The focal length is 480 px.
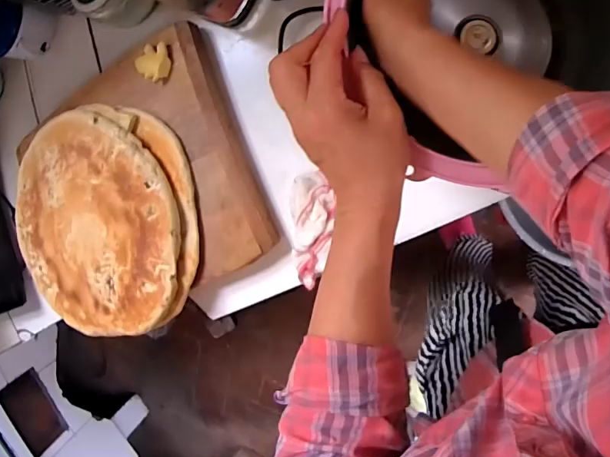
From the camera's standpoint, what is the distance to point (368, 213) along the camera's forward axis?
0.304m

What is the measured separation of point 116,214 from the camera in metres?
0.569

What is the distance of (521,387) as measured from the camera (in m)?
0.260

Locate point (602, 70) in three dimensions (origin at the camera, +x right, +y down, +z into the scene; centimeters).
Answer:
(29.3, -16.1, 39.1)

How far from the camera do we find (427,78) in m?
0.286

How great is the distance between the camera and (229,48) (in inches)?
22.45

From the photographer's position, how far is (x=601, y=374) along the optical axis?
0.203m

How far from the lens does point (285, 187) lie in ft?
1.891

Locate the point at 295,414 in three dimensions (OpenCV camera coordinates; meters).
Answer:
(-0.015, 0.132, 0.327)

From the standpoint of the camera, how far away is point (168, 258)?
0.574 metres

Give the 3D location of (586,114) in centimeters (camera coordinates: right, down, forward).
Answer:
(13.6, -5.6, 19.8)

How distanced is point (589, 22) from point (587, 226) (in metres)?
0.314

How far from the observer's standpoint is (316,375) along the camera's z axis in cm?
31.6
